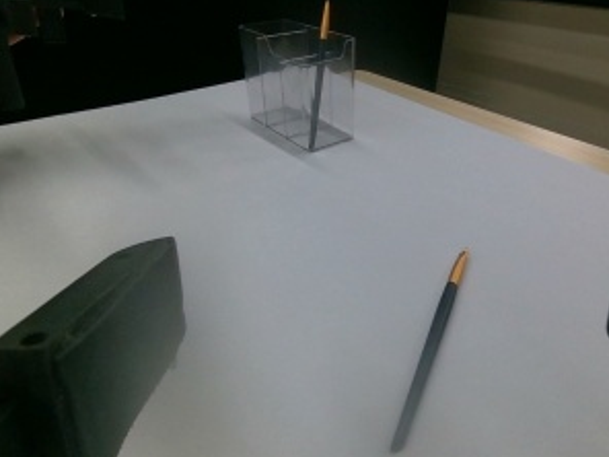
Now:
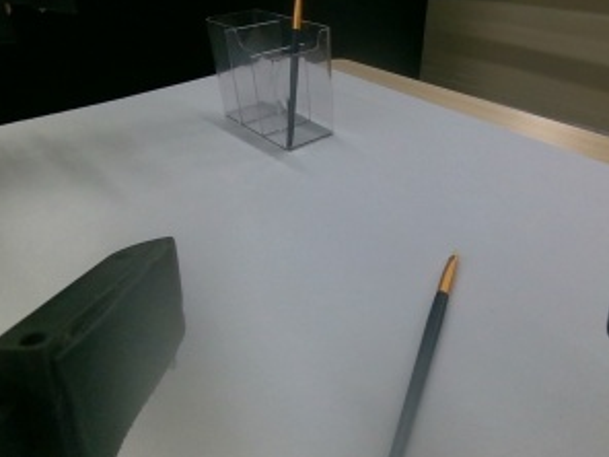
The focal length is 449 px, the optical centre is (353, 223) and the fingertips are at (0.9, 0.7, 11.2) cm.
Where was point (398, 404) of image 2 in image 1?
[399, 403]
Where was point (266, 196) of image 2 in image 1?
[288, 193]
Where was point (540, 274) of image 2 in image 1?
[545, 275]
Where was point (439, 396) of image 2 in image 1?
[440, 394]
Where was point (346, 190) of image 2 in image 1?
[364, 190]
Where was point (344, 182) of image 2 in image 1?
[362, 183]
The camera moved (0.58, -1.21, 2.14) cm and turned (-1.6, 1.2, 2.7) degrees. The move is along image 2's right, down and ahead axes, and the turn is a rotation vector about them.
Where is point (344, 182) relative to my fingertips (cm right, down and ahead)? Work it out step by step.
In image 1: (362, 183)
Lens distortion: small
With the camera's turn undone = (362, 183) rotated by (1.6, -1.2, -2.7) degrees = (350, 170)
Shift in y = 170 − 182 = -12 px
Pixels from centre = 170 − 223 = -53 px
Depth = (focal length × move down − pixels from centre × move ahead) / shift = (449 × (-1.21) − (-53) × 2.14) / (-12) = (-543.29 − (-113.42)) / (-12) = -429.87 / (-12) = 35.8 cm
Right of the camera = (x − centre x) × depth / focal length = (344 − 353) × 35.8 / 449 = -0.7 cm
Down from the camera = (y − centre y) × depth / focal length = (182 − 223) × 35.8 / 449 = -3.3 cm
From the fingertips = (right, down, depth) − fingertips = (-0.7, -3.3, 35.8) − (0.9, 0.7, 11.2) = (-1.6, -4.0, 24.6) cm
Between the fingers? no
